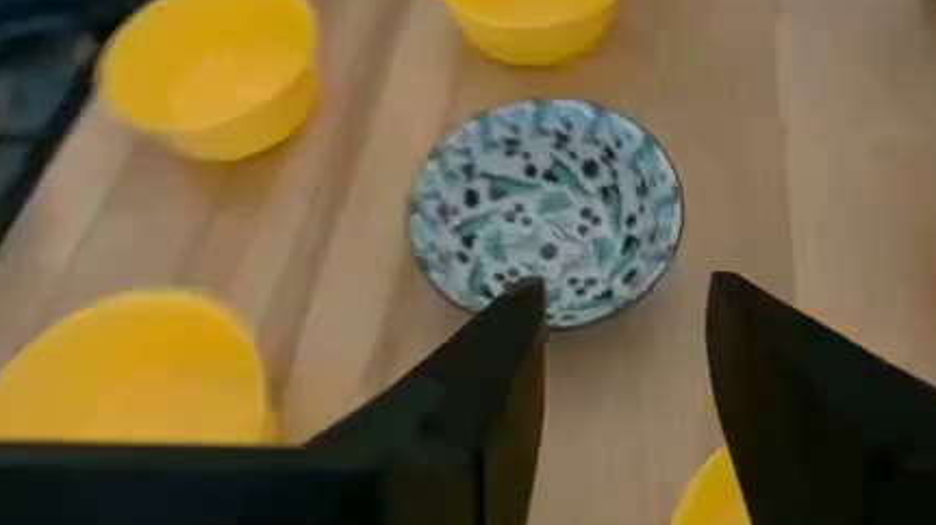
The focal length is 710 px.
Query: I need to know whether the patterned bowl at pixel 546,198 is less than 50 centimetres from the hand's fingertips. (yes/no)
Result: yes
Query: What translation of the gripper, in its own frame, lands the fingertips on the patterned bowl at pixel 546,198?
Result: left: 1.4 centimetres, then down: 6.8 centimetres, then forward: 21.1 centimetres
